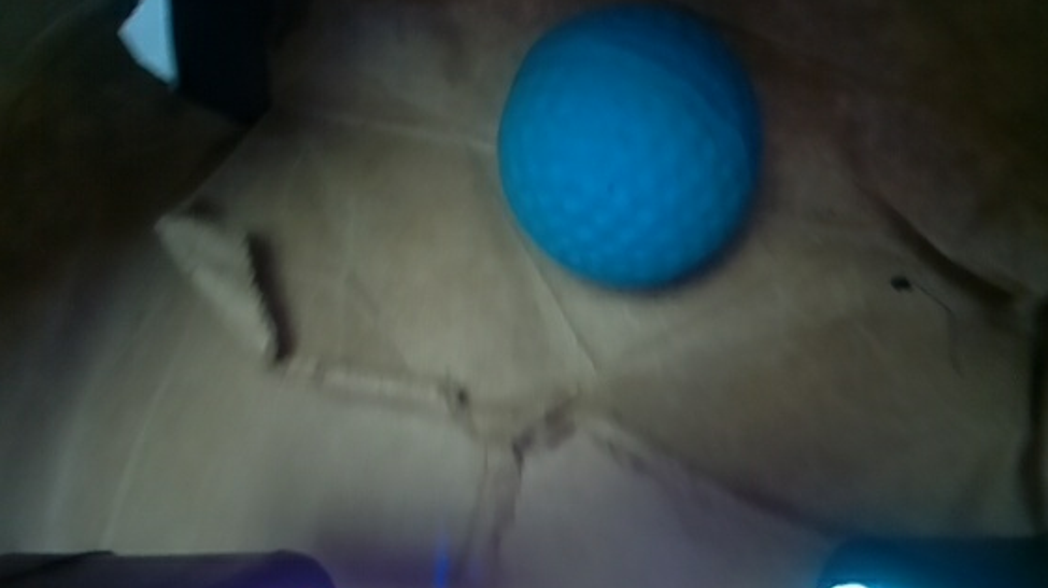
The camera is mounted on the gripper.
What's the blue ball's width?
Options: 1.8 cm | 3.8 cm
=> 3.8 cm
